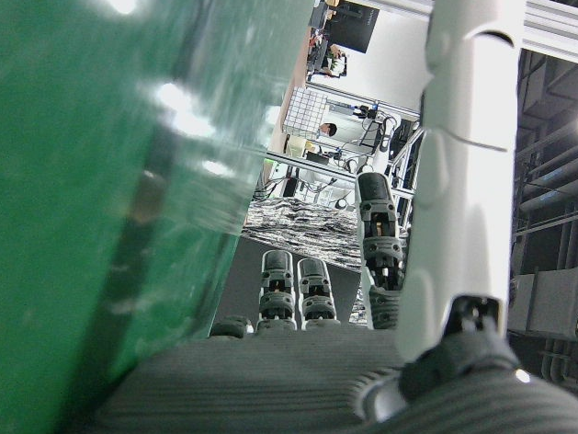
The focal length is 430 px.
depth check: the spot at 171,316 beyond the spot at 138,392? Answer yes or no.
yes
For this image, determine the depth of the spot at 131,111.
6.4 centimeters
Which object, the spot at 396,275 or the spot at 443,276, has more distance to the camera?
the spot at 396,275
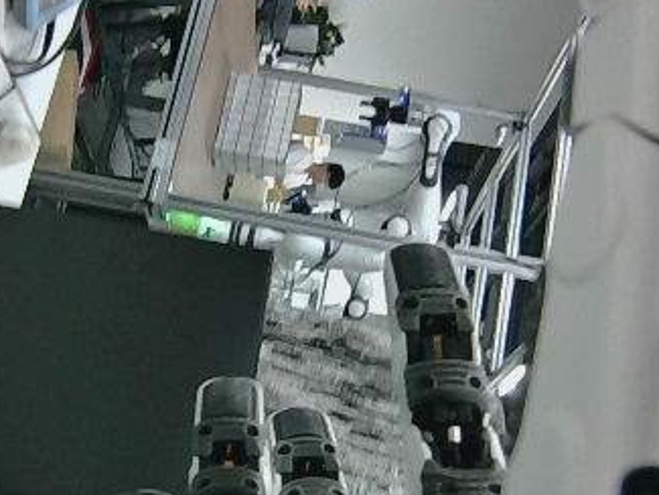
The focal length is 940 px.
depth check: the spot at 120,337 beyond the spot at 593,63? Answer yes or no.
yes
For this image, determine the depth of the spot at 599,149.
7.7 centimeters
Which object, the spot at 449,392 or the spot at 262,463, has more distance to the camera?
the spot at 262,463
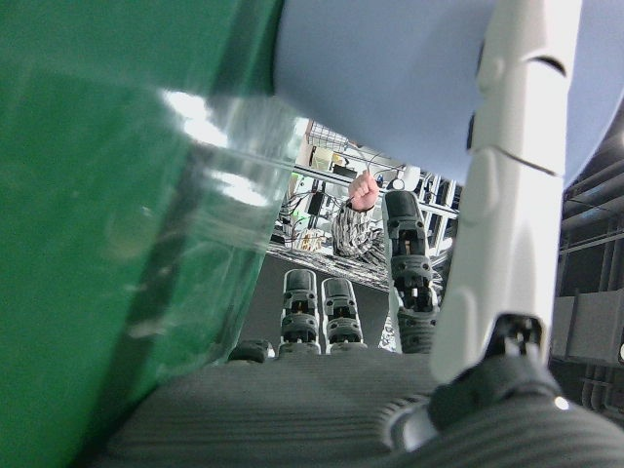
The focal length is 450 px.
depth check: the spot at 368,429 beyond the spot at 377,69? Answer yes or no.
no
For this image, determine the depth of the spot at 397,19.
10.5 centimeters
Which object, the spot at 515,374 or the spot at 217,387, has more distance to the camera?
the spot at 217,387
